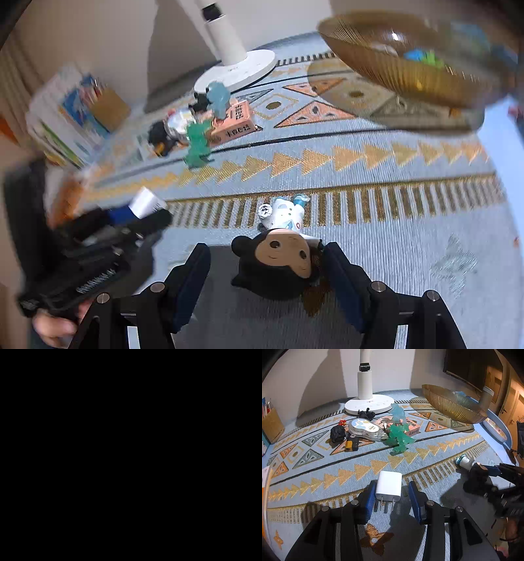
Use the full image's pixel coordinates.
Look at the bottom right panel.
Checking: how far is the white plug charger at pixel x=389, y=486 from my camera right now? The camera sees the white plug charger at pixel x=389, y=486 at a depth of 4.0 inches.
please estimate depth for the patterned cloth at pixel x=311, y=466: The patterned cloth at pixel x=311, y=466 is at a depth of 5.4 inches.
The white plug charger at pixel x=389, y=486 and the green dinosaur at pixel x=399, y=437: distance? Going straight from the white plug charger at pixel x=389, y=486 to the green dinosaur at pixel x=399, y=437 covers 3.4 inches.
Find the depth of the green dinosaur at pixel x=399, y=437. The green dinosaur at pixel x=399, y=437 appears at a camera distance of 6.2 inches.
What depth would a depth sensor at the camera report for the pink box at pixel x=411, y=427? The pink box at pixel x=411, y=427 is at a depth of 7.2 inches.
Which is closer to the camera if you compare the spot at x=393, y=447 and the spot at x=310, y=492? Measured from the camera, the closer of the spot at x=393, y=447 and the spot at x=310, y=492 is the spot at x=310, y=492.
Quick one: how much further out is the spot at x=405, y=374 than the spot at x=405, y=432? The depth offset of the spot at x=405, y=374 relative to the spot at x=405, y=432 is 5.5 inches.
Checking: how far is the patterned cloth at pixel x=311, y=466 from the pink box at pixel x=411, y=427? The patterned cloth at pixel x=311, y=466 and the pink box at pixel x=411, y=427 sit about 7.8 inches from each other.
